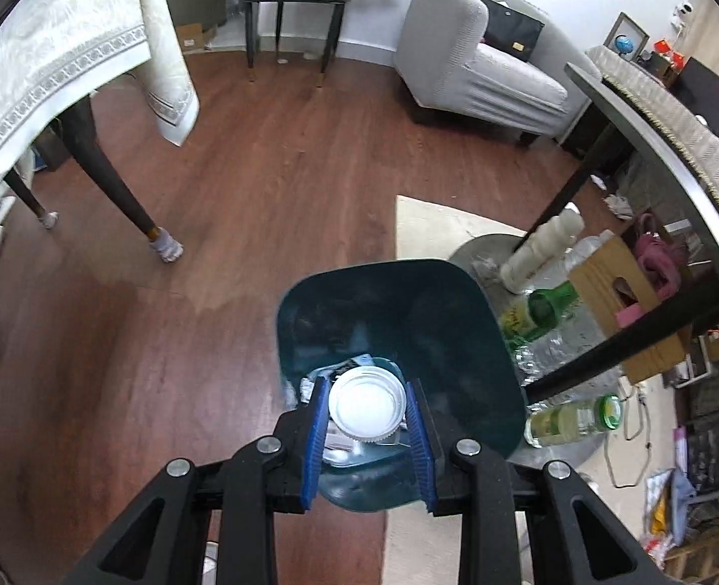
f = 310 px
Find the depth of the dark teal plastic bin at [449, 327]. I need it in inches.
15.3

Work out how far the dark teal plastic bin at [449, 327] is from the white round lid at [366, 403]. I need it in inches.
11.7

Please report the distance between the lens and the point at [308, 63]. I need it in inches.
46.9

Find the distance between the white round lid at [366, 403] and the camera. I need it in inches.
4.6

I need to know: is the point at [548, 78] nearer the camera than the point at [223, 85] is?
yes

